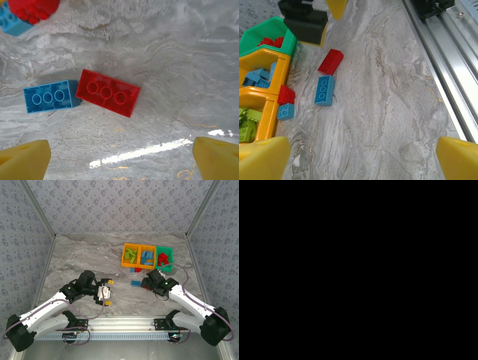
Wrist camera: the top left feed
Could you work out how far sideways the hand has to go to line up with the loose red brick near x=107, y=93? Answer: Best guess: 1.4 centimetres to the left.
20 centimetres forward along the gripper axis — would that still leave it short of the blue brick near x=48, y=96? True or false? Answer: False
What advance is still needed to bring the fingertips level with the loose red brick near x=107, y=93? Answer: About 6.8 centimetres, forward only.
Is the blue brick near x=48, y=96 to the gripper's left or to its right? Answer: I'm going with left.
